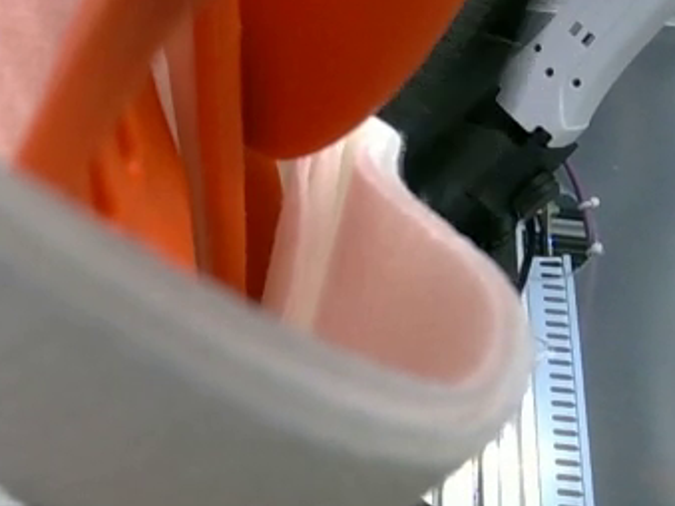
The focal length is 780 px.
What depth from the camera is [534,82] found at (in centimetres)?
52.2

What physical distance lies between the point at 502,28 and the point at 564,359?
0.864 ft

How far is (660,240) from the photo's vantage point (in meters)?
0.70

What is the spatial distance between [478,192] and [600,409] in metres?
0.20

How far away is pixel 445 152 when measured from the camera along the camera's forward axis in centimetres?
56.3

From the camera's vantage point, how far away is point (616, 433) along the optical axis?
60.5 cm

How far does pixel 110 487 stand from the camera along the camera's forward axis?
0.153ft

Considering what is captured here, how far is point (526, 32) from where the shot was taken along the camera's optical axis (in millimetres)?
515

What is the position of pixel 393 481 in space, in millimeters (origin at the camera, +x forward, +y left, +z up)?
(50, -4, -15)

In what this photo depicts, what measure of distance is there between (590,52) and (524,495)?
1.003 feet

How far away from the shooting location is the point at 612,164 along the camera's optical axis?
28.78 inches

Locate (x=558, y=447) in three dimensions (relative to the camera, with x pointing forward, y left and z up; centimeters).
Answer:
(59.2, -16.2, -14.5)

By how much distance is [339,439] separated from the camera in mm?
48

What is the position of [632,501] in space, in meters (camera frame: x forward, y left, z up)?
(0.581, -0.212, -0.180)

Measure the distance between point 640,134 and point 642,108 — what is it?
3.1cm

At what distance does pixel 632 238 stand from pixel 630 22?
0.829 ft

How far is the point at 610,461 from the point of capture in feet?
1.95
